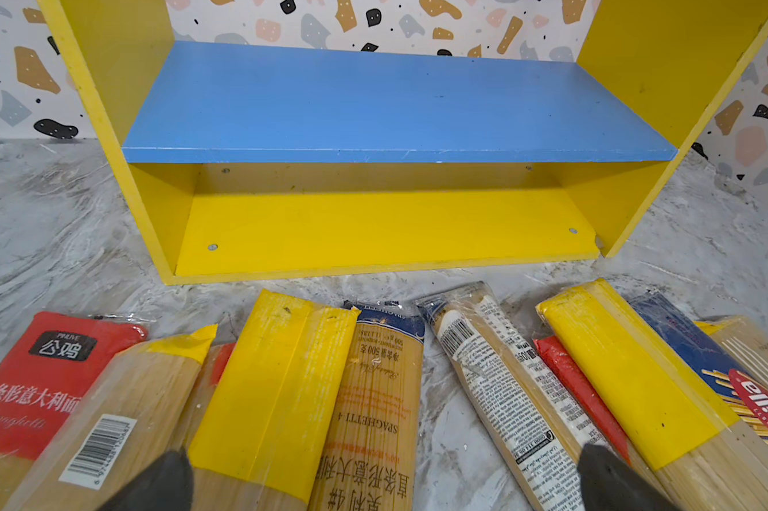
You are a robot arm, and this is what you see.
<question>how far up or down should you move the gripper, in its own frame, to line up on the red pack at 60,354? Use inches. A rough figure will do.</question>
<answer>4 inches down</answer>
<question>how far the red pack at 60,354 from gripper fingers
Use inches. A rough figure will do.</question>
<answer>approximately 12 inches</answer>
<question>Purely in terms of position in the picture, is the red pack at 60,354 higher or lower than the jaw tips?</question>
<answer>higher</answer>
